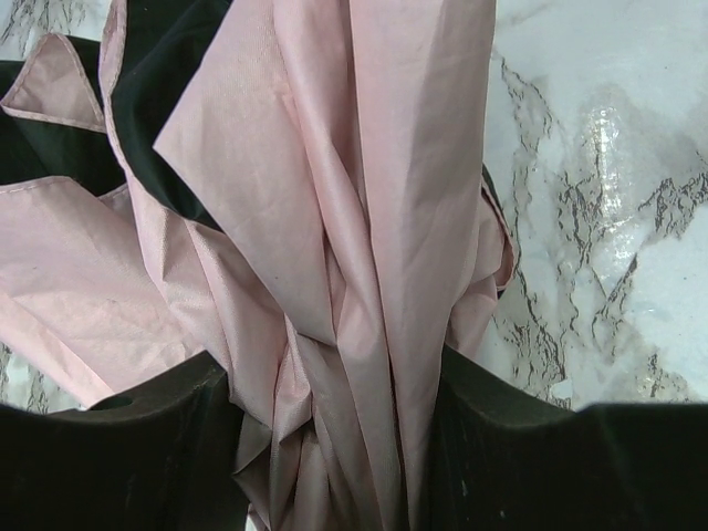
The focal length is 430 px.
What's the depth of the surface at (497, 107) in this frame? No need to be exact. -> ~15 centimetres
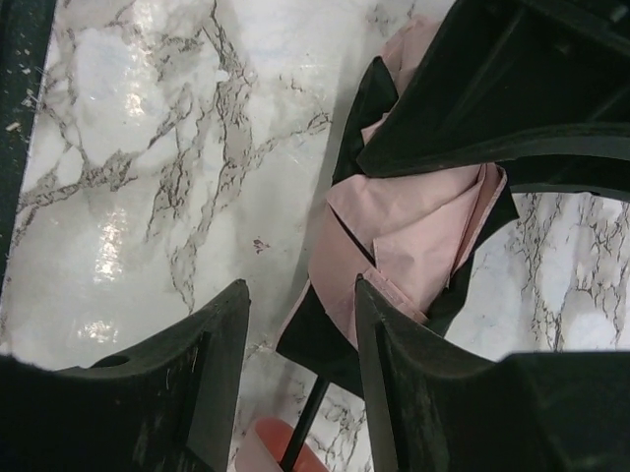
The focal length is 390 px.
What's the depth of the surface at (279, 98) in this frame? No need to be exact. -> ~19 centimetres
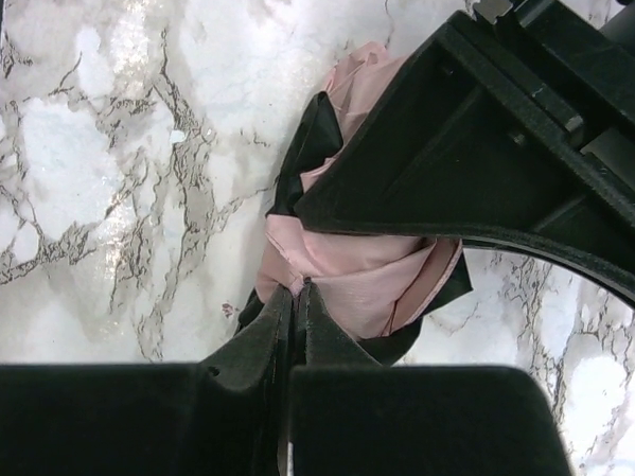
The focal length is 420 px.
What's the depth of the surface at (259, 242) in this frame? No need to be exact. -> ~20 centimetres
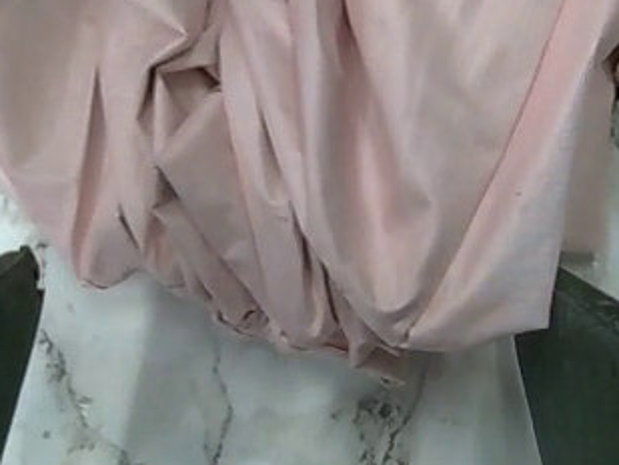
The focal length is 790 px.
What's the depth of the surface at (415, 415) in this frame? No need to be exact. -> ~17 centimetres
